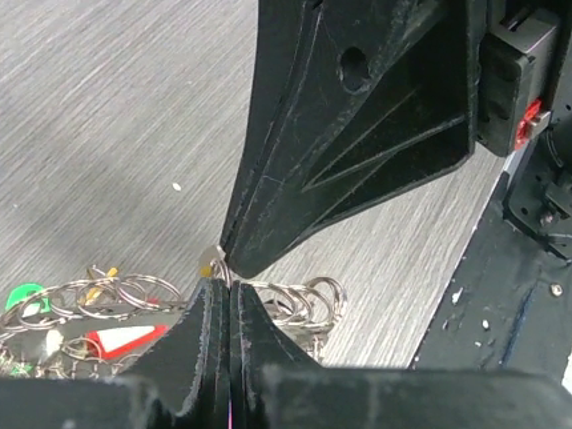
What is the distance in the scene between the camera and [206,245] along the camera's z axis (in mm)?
320

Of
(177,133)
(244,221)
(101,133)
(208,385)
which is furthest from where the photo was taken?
(177,133)

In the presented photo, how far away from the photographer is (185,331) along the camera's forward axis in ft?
0.331

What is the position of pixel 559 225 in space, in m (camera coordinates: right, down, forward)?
(0.217, 0.009, 0.435)

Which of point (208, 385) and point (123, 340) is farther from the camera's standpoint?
point (123, 340)

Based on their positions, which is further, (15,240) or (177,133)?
(177,133)

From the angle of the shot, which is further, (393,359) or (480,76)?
(393,359)

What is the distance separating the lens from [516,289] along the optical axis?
0.402m

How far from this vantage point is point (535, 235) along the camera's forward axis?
0.424 metres

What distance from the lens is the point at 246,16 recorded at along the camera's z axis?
40.4cm

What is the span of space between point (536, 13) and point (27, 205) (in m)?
0.264

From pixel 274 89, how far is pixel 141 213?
0.199m

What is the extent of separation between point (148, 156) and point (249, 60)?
0.115 m

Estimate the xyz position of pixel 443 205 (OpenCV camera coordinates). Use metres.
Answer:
(0.118, -0.006, 0.407)

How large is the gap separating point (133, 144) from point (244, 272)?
0.195 meters

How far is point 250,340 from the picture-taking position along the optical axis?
3.78 inches

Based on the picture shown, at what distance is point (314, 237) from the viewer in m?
0.352

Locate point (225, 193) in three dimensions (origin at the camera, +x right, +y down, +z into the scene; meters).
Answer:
(-0.040, -0.013, 0.339)

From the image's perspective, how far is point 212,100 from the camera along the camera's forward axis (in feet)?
1.188

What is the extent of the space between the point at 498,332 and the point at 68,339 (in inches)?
11.36

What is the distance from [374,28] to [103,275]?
23.0cm

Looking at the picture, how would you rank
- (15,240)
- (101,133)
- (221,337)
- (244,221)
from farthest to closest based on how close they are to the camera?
(101,133), (15,240), (244,221), (221,337)

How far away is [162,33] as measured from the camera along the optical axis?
1.207ft
